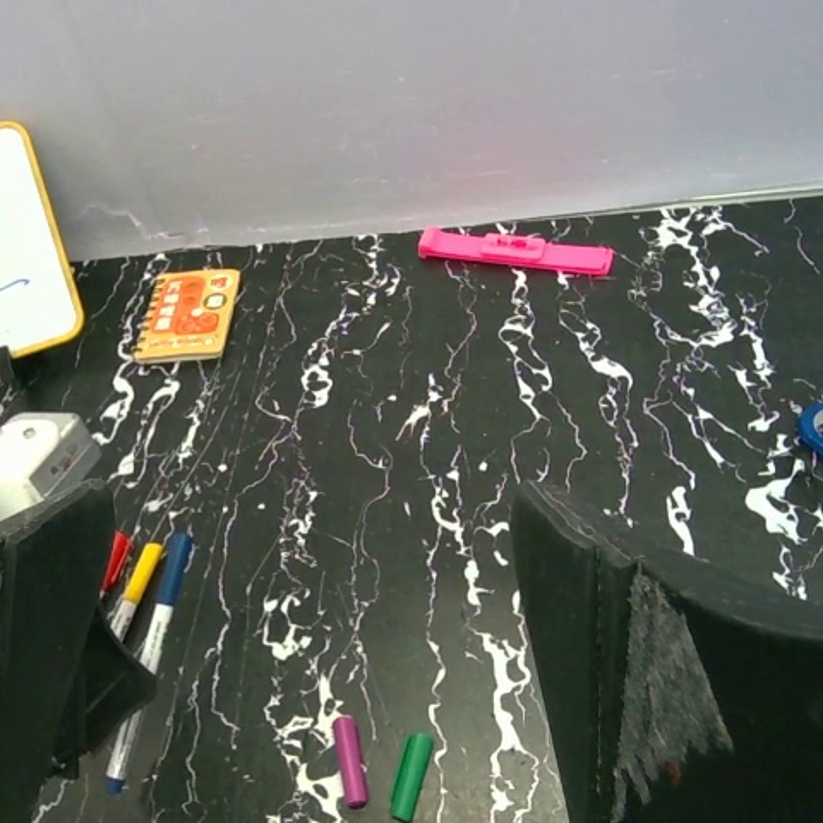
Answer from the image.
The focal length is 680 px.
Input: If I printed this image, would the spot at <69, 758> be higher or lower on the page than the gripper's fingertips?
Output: lower
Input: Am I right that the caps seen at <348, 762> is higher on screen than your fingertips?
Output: no
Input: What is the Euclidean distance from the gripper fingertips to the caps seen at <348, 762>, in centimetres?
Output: 25.8
